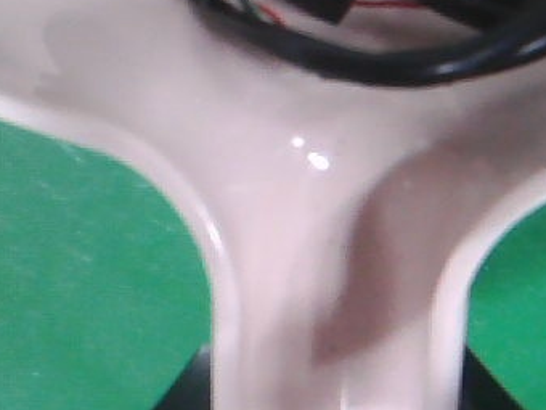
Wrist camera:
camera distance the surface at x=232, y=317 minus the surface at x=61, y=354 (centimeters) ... -13.2
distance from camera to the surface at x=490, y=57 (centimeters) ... 11.8
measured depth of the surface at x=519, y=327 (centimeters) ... 20.1
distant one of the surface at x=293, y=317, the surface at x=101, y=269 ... surface at x=101, y=269
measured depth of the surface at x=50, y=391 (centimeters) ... 25.1
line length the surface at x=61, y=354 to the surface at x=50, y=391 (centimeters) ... 1.9
